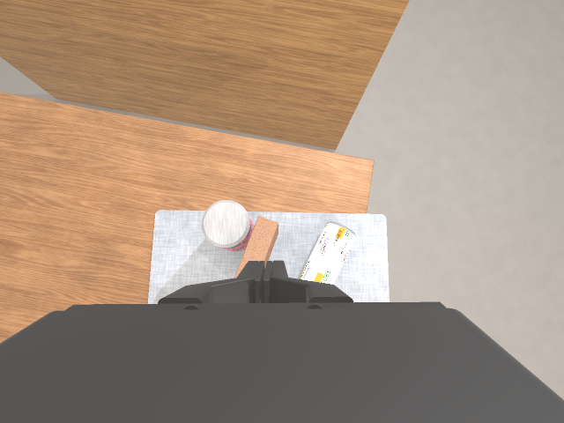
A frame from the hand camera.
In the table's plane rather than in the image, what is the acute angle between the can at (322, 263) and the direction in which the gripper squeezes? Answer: 62°
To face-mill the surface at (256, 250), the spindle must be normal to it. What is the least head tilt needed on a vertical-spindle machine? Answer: 0°
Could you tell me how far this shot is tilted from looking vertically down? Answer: 10°
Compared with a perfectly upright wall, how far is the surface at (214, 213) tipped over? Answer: 90°
